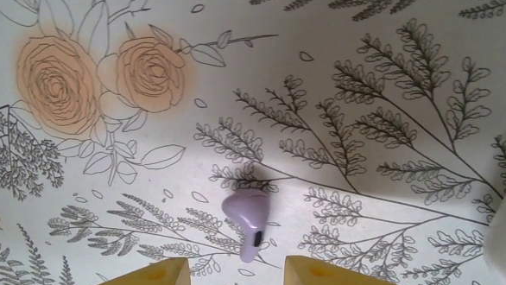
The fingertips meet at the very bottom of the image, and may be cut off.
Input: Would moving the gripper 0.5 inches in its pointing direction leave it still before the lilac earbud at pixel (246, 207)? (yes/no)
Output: yes
